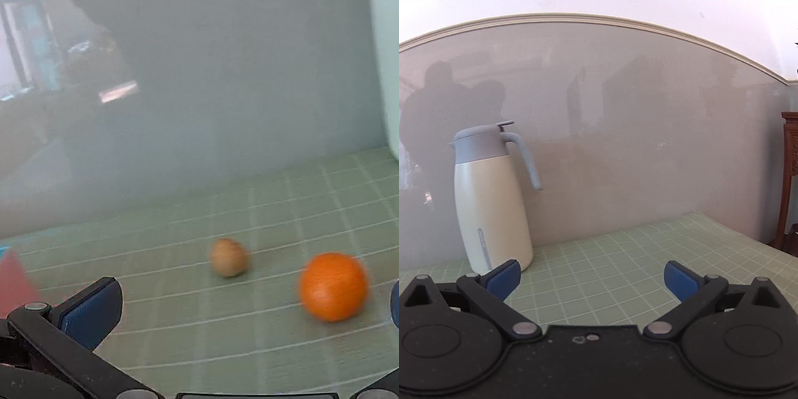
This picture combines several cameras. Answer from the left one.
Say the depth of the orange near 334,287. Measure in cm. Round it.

21

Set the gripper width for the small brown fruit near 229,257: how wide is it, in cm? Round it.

3

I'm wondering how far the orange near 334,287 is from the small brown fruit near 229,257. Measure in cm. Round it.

9

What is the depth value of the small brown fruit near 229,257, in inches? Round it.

11

